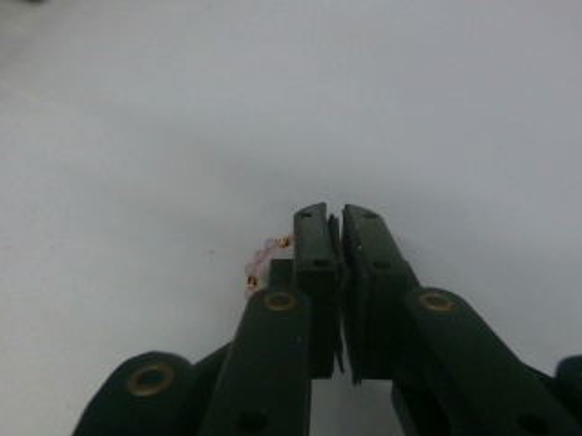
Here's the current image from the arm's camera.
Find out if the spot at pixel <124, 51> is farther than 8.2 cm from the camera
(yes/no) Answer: yes
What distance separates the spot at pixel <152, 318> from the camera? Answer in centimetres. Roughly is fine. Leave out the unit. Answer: 11
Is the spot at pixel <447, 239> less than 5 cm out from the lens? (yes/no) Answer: no
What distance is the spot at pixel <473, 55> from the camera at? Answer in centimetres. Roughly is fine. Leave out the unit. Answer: 16
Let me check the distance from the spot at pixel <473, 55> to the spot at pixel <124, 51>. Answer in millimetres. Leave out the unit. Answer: 142
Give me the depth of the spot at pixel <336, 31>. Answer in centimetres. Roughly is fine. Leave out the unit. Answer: 17
